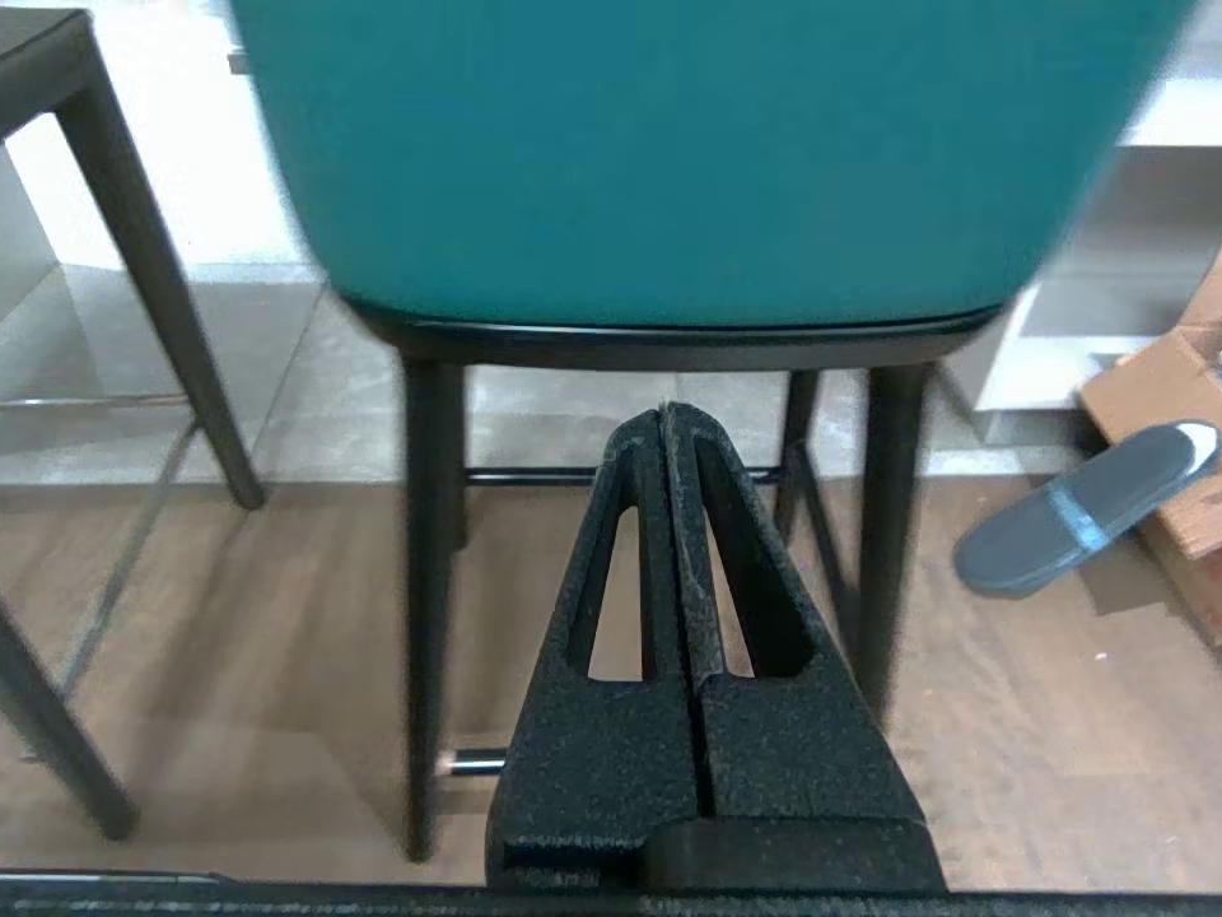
**what depth is the cardboard box @ [1153, 390] at
A rough figure will do.**
~992 millimetres

**The grey slipper @ [1087, 508]: how wide? A rough figure will do.**
~100 millimetres

**Of the grey slipper @ [1087, 508] and the teal stool @ [671, 153], which is a longer way from the camera?**
The grey slipper

**how far is the grey slipper @ [1087, 508] from the cardboard box @ [1153, 390] in real life
A rough figure will do.**
~191 millimetres

